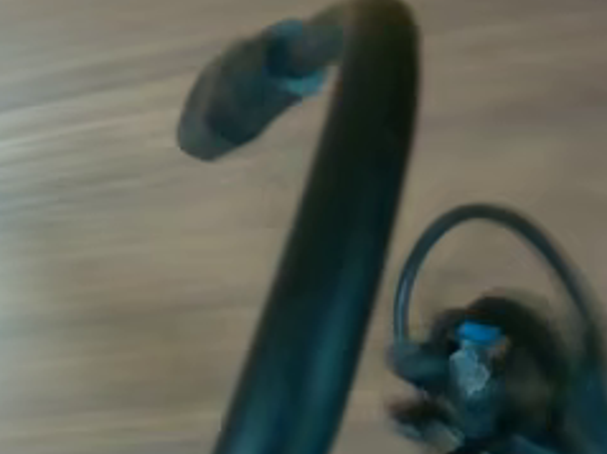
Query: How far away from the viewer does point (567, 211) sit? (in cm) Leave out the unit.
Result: 33.9
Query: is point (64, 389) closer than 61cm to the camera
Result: Yes.
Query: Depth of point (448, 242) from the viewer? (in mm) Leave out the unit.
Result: 341
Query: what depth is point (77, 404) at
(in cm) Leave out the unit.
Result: 34.3
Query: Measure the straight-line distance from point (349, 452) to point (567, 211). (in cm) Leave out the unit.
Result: 12.5
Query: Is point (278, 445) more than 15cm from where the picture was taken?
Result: No.
